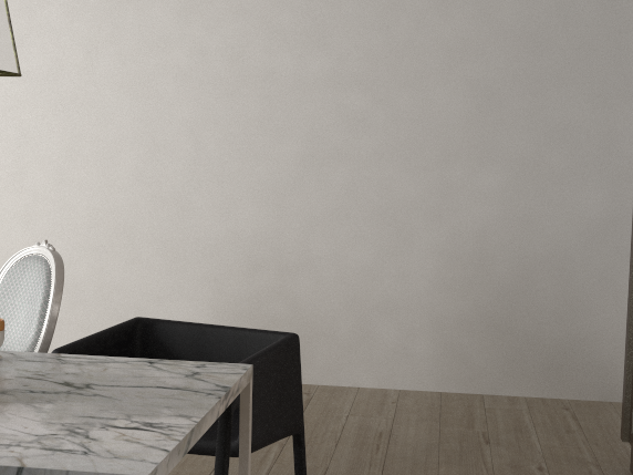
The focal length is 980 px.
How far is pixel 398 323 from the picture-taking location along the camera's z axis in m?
4.65

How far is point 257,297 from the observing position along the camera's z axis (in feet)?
15.5

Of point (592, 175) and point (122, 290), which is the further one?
point (122, 290)

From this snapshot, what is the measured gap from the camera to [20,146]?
4831 millimetres

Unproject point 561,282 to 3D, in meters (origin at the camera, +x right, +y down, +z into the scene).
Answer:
(1.13, 0.21, 4.54)

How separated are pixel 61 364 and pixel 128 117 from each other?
2.52m

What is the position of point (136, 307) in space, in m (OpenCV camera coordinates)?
(-0.88, 0.34, 4.82)

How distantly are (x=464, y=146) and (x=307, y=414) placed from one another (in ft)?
4.68

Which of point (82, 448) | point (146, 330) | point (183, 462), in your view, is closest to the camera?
point (82, 448)

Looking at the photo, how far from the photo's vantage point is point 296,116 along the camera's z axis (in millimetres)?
4640

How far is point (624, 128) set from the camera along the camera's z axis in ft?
14.6

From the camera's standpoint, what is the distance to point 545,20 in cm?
445

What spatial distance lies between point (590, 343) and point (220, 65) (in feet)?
7.11

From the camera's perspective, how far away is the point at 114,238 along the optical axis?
4.81 metres

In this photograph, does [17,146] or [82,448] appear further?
[17,146]

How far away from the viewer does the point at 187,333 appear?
117 inches

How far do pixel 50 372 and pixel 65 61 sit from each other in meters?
2.77

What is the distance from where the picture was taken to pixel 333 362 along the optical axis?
471 centimetres

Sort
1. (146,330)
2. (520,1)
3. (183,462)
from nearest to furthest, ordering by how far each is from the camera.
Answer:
1. (146,330)
2. (183,462)
3. (520,1)

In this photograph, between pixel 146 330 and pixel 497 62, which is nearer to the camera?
pixel 146 330

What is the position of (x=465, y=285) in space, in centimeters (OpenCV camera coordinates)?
(70, 22, 459)

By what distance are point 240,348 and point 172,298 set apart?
1946 mm

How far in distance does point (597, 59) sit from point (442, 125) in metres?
0.75
